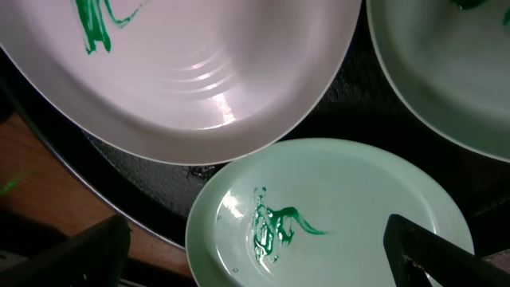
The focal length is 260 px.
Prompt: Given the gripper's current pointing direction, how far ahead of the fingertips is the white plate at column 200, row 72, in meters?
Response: 0.085 meters ahead.

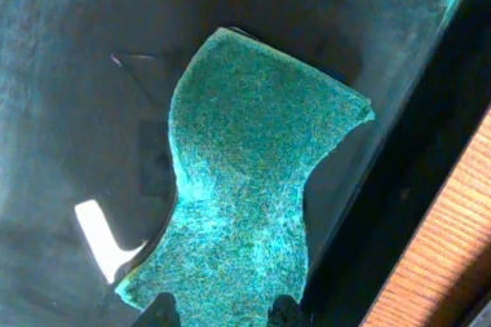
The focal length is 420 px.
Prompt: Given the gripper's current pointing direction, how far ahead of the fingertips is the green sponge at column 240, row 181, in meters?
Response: 0.076 meters ahead.

